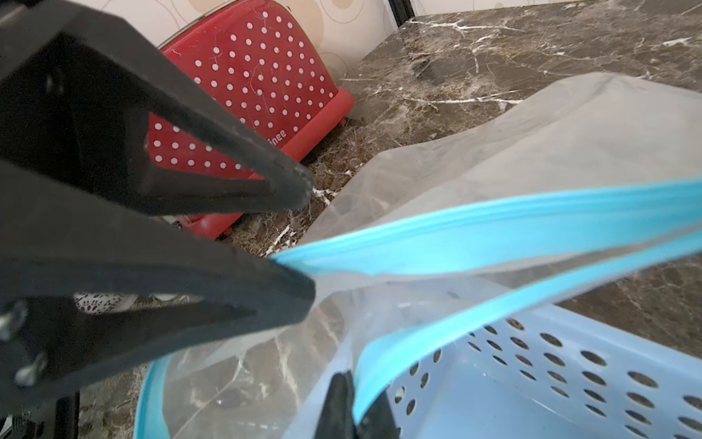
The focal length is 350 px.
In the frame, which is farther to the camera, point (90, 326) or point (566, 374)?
point (566, 374)

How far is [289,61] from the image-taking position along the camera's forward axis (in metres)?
0.42

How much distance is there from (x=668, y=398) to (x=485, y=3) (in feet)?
2.02

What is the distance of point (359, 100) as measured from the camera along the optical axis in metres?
0.52

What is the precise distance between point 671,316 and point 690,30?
28.2 centimetres

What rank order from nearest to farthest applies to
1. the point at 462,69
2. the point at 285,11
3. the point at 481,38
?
the point at 285,11, the point at 462,69, the point at 481,38

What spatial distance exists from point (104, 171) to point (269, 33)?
34.0 centimetres

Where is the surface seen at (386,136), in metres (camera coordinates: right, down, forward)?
(0.044, -0.097, 0.426)

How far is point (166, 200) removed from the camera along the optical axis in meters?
0.13

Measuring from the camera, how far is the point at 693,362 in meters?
0.11

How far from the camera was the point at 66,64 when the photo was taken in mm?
95

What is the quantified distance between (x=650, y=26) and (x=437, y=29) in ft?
0.99

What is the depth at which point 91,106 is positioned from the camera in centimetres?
10.3

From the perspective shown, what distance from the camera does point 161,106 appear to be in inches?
4.06

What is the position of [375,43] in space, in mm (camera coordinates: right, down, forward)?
(51, -345, 711)

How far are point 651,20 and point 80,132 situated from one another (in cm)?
48.5

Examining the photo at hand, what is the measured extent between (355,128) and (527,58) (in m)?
0.22

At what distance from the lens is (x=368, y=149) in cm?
42.6

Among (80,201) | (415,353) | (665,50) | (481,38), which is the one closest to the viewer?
(80,201)

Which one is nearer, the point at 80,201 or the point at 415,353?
the point at 80,201

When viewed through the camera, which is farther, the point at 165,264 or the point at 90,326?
the point at 90,326

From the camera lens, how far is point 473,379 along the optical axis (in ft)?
0.70

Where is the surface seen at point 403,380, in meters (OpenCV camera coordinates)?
(0.028, 0.077, 0.191)
